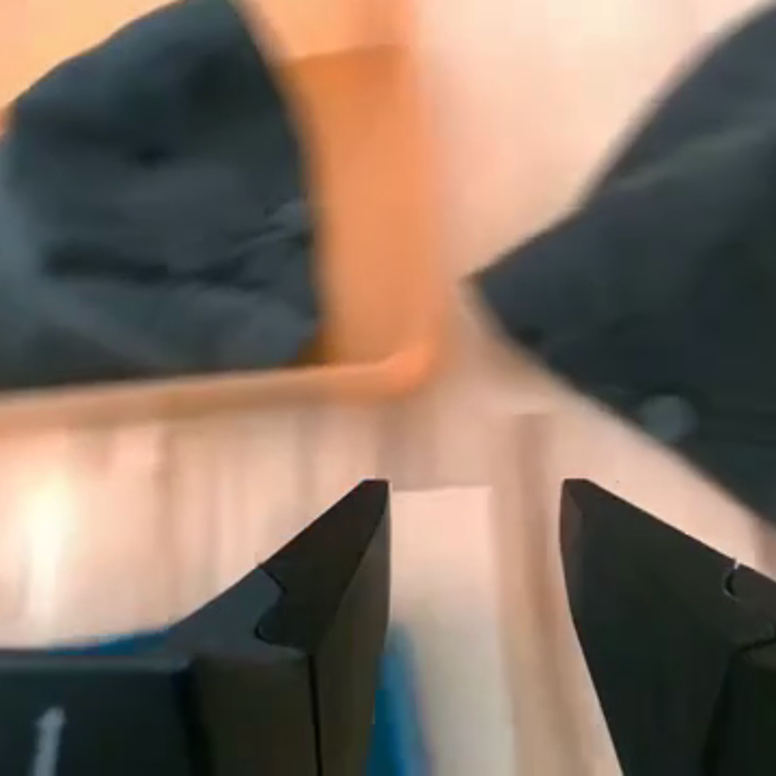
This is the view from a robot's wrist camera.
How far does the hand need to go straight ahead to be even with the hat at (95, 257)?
16.5cm.
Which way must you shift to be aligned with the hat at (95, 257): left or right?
Left.
